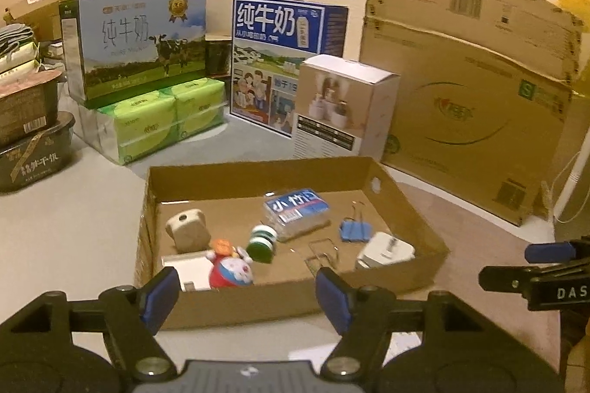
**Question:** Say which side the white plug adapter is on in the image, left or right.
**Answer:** right

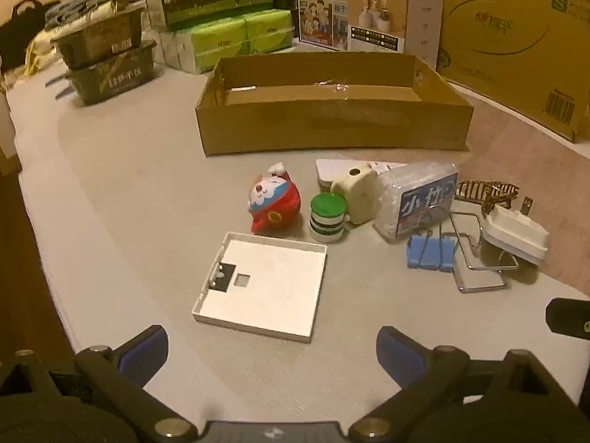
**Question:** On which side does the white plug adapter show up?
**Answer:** right

